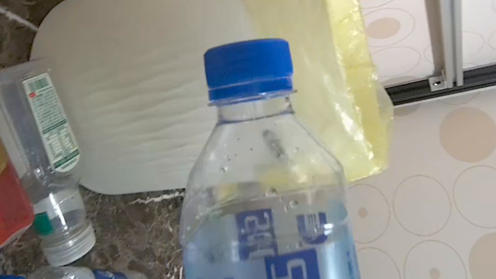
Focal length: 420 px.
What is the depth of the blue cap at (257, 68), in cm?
15.1
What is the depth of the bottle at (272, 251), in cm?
13.5
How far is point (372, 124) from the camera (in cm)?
48.9
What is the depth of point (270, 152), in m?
0.140
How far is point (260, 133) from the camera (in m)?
0.143
